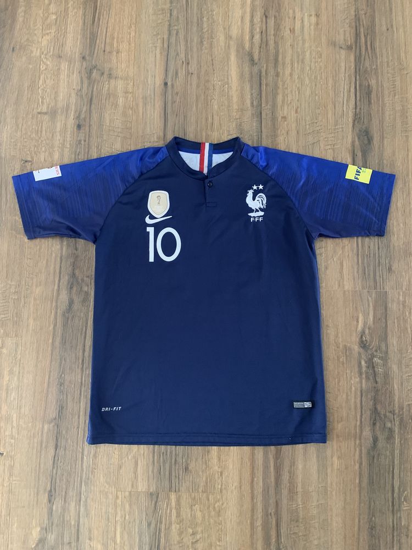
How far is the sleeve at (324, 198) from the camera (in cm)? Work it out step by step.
Endpoints: (257, 166), (392, 194)
Real size ~ 32.6 cm
Apparent size = sqrt((392 - 257)**2 + (194 - 166)**2) = 138 px
Focal length ~ 410 px
Distance = focal length * real size / apparent size = 410 * 32.6 / 138 = 96.9 cm
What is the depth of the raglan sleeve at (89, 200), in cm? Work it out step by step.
Endpoints: (13, 184), (167, 152)
Real size ~ 37.1 cm
Apparent size = sqrt((167 - 13)**2 + (184 - 152)**2) = 157 px
Distance = focal length * real size / apparent size = 410 * 37.1 / 157 = 96.9 cm
